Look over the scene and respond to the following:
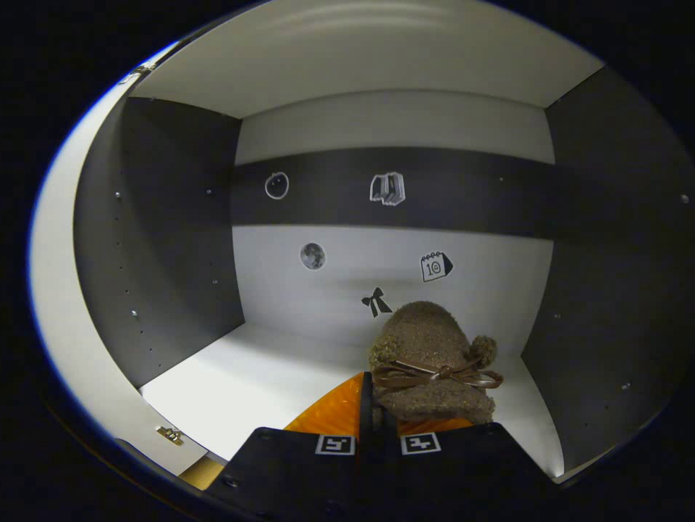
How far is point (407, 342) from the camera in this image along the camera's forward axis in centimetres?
13.5

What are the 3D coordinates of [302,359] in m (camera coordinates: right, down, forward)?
(-0.067, 0.158, 0.296)

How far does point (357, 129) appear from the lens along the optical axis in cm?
27.0

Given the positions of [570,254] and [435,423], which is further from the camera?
[570,254]

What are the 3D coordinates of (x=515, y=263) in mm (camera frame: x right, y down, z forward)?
(210, 2, 235)

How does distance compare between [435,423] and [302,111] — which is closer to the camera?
[435,423]

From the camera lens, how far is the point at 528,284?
0.232m

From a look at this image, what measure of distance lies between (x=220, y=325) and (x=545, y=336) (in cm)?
49.3

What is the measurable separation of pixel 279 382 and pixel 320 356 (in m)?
0.082

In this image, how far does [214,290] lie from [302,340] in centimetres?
17.3

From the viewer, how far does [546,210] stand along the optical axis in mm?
206

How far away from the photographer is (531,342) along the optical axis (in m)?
0.231

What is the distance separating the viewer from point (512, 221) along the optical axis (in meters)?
0.228

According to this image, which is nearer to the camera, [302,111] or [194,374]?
[194,374]

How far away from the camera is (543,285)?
0.224 metres

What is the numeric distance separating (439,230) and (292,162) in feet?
0.775

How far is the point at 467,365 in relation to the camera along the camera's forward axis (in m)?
0.110
